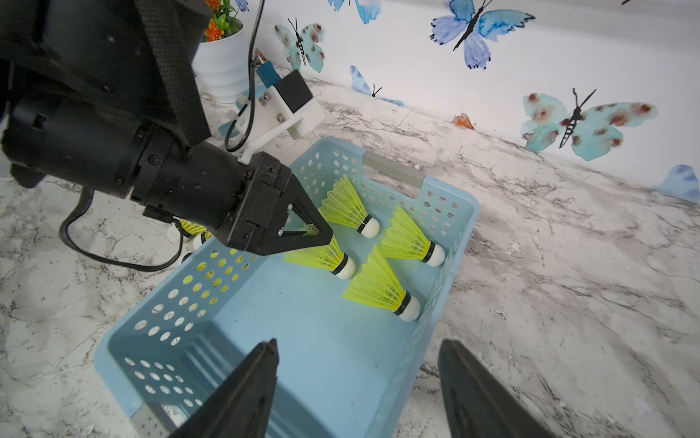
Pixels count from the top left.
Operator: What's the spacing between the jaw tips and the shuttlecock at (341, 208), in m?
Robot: 0.220 m
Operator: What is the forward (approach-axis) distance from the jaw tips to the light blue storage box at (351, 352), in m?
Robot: 0.104 m
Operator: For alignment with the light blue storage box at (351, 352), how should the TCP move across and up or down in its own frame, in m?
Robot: 0.002 m to the left, 0.138 m down
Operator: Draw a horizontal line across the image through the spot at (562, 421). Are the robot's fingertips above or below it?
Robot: above
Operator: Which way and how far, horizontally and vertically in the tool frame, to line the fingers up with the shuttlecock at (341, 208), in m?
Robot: 0.015 m to the left, 0.040 m down
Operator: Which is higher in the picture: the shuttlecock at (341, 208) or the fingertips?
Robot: the shuttlecock at (341, 208)
